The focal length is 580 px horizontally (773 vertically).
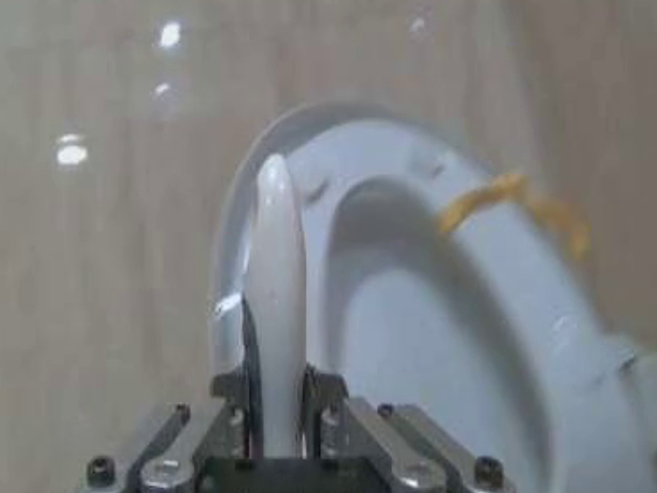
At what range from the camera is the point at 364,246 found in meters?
0.63

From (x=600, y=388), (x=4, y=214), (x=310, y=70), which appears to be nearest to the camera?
(x=600, y=388)

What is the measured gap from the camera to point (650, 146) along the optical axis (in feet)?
2.78

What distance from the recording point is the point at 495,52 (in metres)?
1.05

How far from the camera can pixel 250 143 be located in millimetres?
867

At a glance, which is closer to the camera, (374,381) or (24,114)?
(374,381)

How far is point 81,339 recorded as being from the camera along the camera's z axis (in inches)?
27.97

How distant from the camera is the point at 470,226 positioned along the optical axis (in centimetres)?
60.5

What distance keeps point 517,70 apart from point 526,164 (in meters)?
0.14

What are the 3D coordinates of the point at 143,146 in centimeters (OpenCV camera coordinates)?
(-27.3, -10.9, 80.6)

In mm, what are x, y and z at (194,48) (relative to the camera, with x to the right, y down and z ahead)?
(-213, -233, 873)

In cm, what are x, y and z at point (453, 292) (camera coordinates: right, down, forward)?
(12.6, 3.5, 63.1)

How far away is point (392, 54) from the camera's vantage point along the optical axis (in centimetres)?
99.3

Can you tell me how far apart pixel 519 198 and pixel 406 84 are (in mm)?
394

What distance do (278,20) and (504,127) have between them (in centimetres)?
40.9

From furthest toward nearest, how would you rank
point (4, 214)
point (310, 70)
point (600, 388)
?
point (310, 70)
point (4, 214)
point (600, 388)

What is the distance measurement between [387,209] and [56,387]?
43.6 centimetres

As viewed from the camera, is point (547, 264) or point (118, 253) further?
point (118, 253)

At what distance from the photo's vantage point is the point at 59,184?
2.466ft

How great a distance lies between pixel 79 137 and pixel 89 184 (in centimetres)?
5.6

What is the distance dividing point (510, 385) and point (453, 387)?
0.178 feet

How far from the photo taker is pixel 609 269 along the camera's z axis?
0.93m

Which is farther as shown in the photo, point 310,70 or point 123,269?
point 310,70
